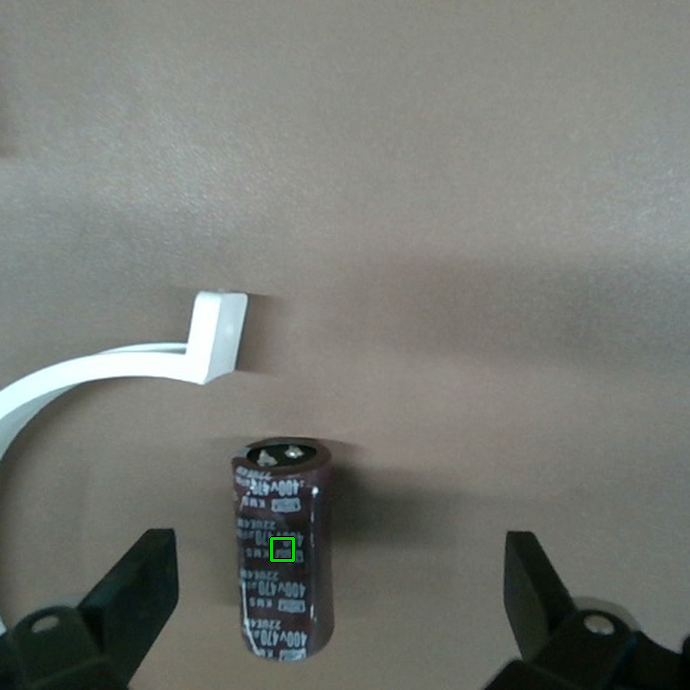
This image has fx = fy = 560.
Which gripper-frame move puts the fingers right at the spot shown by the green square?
Left by 0.017m, up by 0.005m, back by 0.004m.
